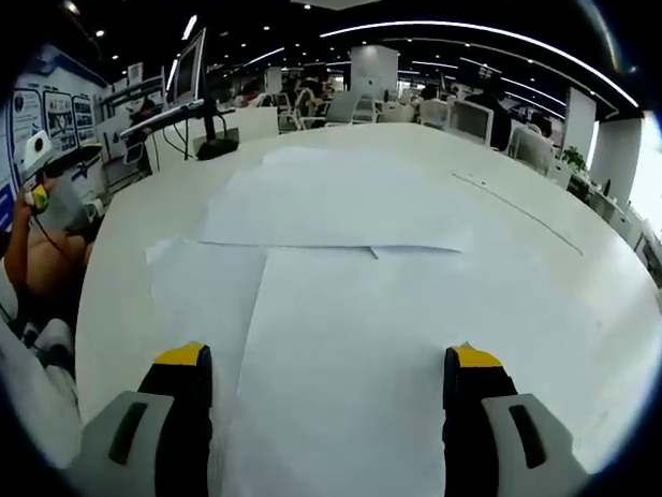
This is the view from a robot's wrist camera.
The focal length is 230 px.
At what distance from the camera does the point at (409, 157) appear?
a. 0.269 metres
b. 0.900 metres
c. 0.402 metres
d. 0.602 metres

c

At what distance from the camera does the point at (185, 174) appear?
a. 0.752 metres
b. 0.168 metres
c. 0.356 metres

c

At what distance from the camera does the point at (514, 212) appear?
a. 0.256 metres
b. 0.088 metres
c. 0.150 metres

a

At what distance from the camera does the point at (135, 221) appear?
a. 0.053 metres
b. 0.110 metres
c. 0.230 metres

c

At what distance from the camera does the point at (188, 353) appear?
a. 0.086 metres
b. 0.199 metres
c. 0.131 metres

a

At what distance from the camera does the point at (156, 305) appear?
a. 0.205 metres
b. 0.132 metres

b

